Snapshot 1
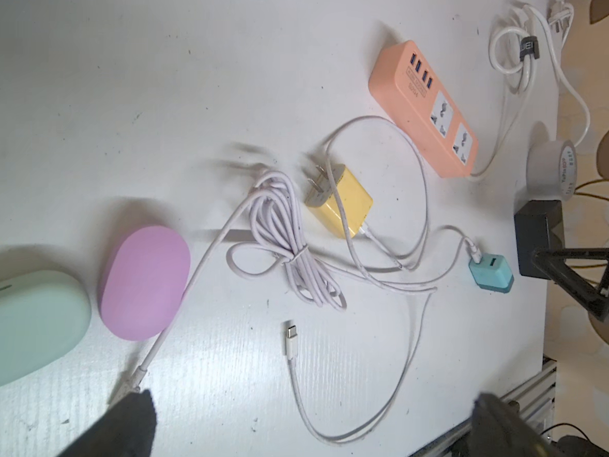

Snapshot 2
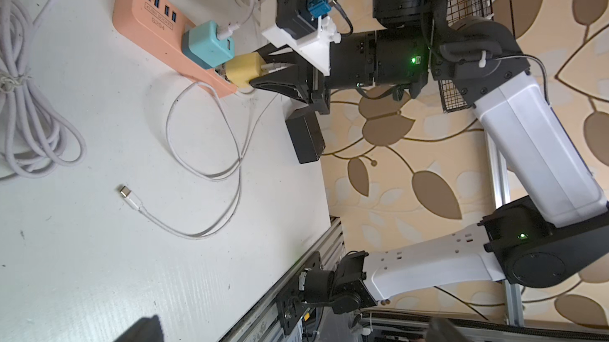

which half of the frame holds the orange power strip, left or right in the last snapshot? left
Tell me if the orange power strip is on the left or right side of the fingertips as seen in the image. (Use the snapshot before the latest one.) right
